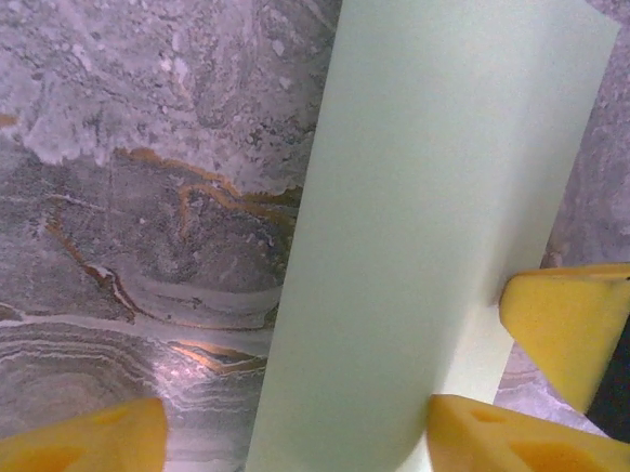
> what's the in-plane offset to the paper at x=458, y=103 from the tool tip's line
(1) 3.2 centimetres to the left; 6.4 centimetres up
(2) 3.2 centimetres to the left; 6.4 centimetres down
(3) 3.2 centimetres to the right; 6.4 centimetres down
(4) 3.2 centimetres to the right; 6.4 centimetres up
(4)
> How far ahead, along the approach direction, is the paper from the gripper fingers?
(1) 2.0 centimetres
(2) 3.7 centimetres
(1)
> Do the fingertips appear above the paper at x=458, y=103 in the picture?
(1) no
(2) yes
(1)
